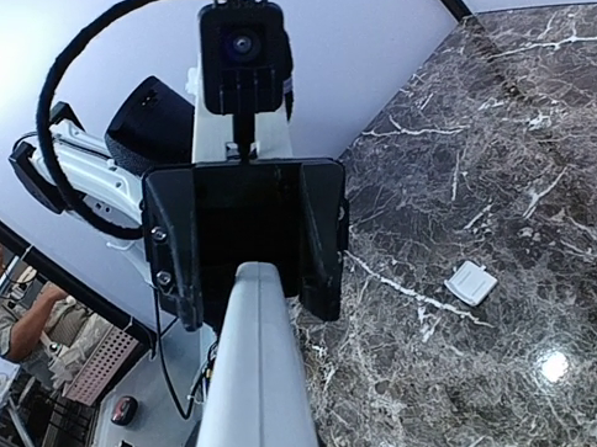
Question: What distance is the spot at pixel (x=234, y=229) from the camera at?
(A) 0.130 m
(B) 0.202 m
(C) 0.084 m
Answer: B

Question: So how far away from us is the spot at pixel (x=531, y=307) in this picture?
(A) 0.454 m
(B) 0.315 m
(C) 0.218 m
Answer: B

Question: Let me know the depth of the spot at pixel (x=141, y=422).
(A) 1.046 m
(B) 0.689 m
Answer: B

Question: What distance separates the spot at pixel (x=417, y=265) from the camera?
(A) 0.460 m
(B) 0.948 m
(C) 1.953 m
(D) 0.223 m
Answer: A

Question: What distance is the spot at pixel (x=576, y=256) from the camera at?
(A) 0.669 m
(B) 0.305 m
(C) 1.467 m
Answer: B

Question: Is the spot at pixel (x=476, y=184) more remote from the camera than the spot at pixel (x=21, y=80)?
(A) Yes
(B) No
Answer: B

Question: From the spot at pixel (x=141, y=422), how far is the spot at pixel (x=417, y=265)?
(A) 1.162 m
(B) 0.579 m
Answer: B

